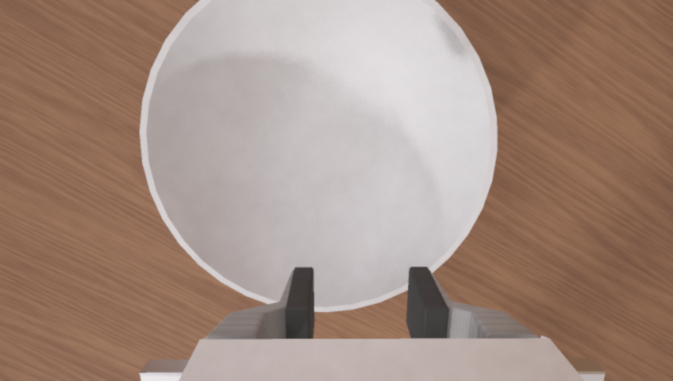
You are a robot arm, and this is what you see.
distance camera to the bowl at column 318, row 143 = 0.22 meters.
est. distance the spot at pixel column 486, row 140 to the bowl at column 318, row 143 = 0.09 meters.
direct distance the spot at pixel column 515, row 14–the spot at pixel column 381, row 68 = 0.08 meters.
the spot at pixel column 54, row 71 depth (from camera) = 0.22 meters.
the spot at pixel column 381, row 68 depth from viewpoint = 0.20 meters.
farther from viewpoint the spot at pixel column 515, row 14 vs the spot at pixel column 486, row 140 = The spot at pixel column 515, row 14.
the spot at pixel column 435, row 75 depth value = 0.19 meters.
